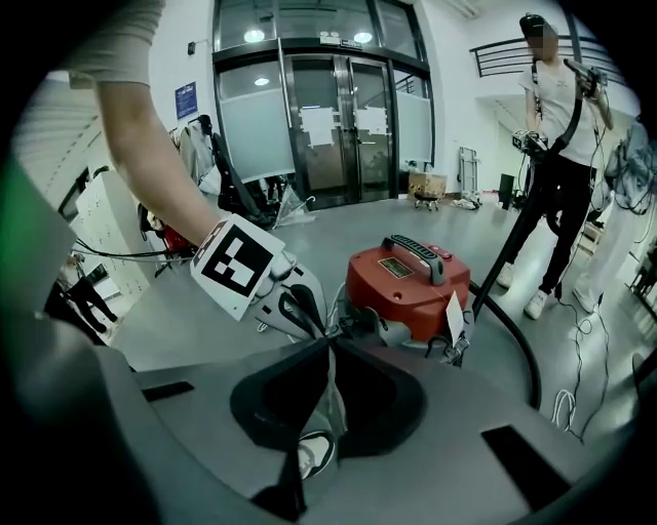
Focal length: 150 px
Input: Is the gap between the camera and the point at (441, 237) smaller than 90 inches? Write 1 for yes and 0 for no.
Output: 1
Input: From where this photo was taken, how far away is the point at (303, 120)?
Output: About 168.0 centimeters from the camera.
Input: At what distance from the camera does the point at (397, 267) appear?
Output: Maybe 26.8 centimeters.
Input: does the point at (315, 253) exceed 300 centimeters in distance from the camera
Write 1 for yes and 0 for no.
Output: 0
